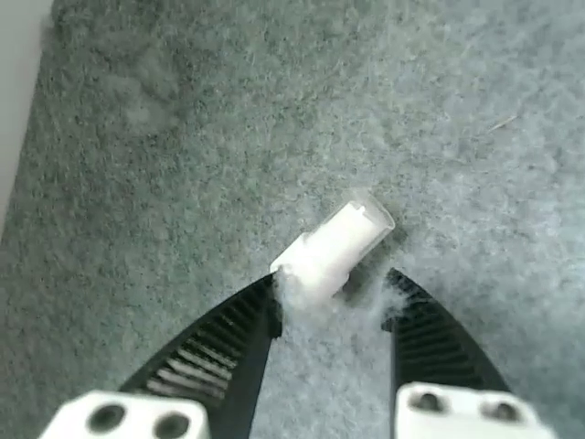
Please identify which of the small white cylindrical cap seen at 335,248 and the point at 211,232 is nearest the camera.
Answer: the small white cylindrical cap seen at 335,248
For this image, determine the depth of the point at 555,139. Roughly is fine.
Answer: 11 cm
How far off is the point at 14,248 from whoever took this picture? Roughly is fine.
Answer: 24 cm
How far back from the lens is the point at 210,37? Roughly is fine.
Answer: 16 cm
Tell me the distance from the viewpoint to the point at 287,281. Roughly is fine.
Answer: 13 cm
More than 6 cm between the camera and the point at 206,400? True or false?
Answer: true
